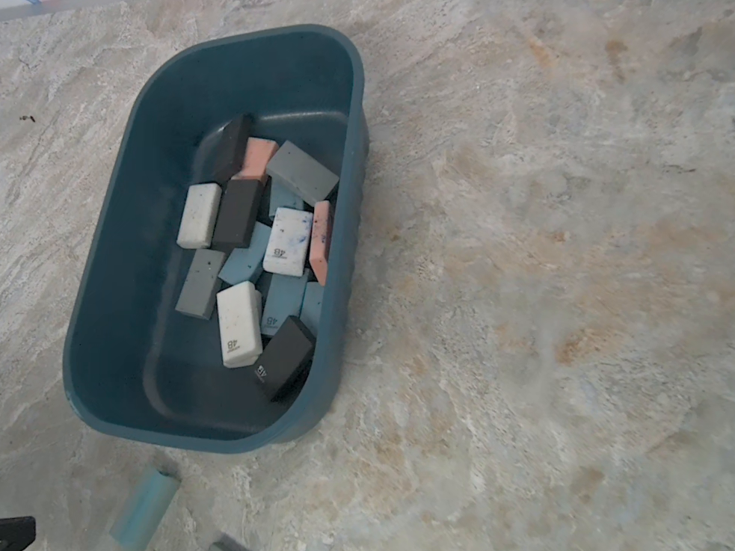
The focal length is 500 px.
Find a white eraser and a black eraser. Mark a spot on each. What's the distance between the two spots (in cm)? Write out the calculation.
White eraser: at (204, 194), depth: about 36.9 cm
Black eraser: at (284, 362), depth: about 29.7 cm
Gap in the image plane: about 12.4 cm
Depth gap = 36.9 - 29.7 = 7.2 cm
Straight-line distance = sqrt(gap in the image plane^2 + depth gap^2) = sqrt(12.4^2 + 7.2^2) = 14.3 cm
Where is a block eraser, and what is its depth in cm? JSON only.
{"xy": [288, 241], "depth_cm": 31.9}
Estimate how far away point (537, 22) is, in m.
0.337
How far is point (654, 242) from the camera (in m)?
0.269
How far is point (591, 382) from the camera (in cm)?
25.8
